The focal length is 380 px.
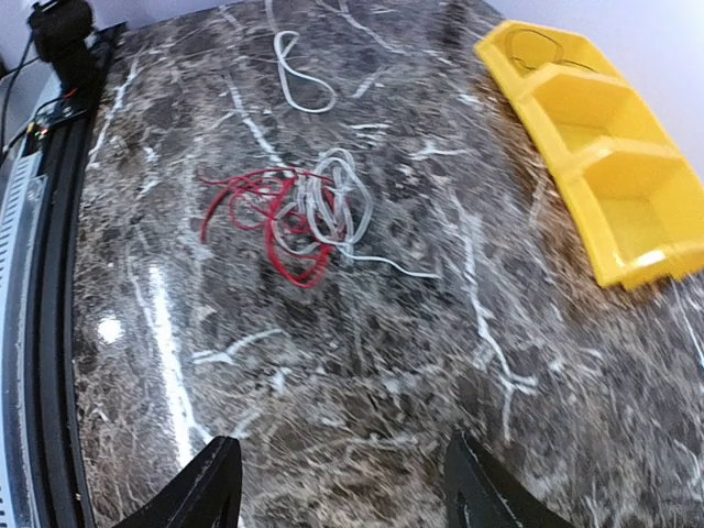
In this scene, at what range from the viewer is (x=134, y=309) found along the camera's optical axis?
27.4cm

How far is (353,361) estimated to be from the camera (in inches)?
10.36

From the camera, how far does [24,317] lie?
0.854 feet

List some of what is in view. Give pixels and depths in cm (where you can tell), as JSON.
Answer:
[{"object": "table", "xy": [347, 484], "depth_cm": 22.1}, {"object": "thin white cable", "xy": [331, 202]}]

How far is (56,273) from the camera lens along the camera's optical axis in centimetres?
28.5

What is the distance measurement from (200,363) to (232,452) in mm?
180

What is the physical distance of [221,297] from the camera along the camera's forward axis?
283 mm

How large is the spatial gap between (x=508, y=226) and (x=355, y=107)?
21.0 cm

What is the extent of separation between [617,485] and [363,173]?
360 millimetres

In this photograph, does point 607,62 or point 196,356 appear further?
point 607,62

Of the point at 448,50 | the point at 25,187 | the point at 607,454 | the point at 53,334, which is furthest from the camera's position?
the point at 448,50

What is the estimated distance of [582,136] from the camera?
1.290 feet

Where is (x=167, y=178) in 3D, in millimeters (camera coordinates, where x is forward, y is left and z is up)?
(340, 172, 85)

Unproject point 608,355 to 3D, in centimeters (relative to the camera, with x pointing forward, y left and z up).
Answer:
(26.5, -23.2, -7.9)

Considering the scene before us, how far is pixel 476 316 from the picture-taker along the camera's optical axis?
0.282m

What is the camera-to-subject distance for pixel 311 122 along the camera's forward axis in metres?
0.382

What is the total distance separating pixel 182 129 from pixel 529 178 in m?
0.381

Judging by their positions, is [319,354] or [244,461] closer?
[244,461]
